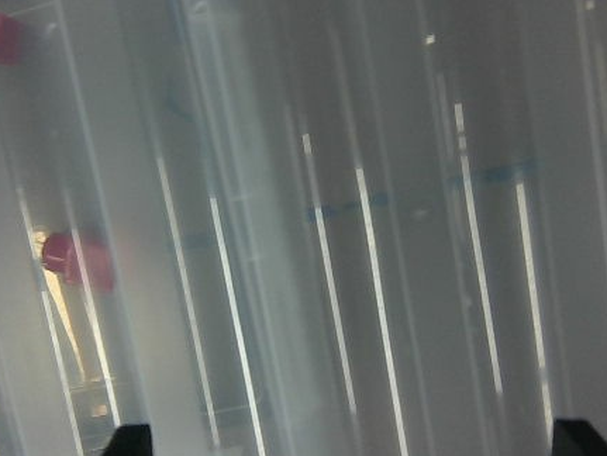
In this image, the depth of the point at (35, 54) is roughly 41.4 cm.
The distance between the lens and the point at (310, 7) is 43.0 cm.
Measured in 3D, the distance from the point at (490, 49) to the point at (516, 270) is 15.3 cm.
